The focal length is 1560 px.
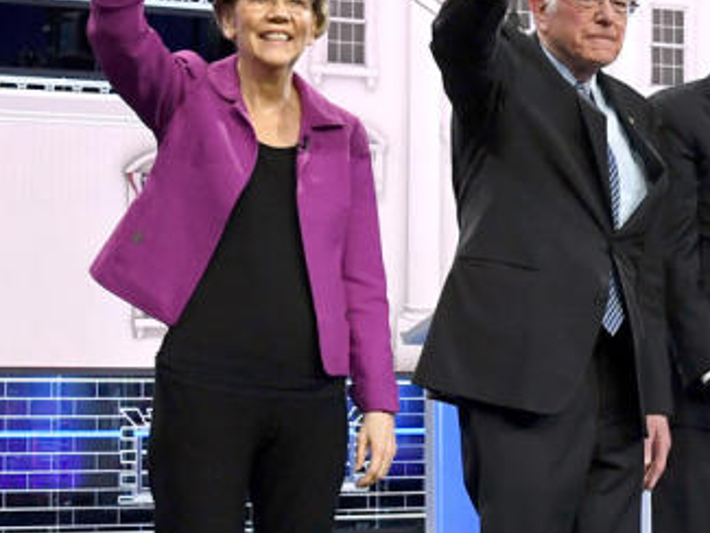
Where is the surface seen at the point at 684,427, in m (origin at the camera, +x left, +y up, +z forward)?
(-0.61, -0.29, 2.83)

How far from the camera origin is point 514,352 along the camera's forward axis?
8.23 ft

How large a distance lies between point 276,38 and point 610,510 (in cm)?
96

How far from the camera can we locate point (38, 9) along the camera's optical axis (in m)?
14.2

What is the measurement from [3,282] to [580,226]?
8463 mm

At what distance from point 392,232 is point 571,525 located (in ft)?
27.3

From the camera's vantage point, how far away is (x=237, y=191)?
7.86 feet

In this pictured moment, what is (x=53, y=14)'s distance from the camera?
1107 centimetres

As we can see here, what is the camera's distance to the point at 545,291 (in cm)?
254

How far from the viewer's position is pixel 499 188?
2586mm

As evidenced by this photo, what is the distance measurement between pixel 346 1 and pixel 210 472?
29.2 feet

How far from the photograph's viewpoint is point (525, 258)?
2551mm

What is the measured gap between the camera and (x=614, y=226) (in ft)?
8.68

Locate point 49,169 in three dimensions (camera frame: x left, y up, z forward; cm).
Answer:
(204, 64, 1072)

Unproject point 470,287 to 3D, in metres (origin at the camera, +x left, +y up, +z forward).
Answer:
(-0.19, -0.03, 2.56)

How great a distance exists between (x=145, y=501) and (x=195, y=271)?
877 centimetres

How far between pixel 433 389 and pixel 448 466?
15.0 ft

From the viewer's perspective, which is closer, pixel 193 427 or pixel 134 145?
pixel 193 427

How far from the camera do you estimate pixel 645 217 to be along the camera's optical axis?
269cm

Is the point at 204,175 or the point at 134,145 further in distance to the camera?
the point at 134,145

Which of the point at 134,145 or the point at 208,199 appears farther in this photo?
the point at 134,145
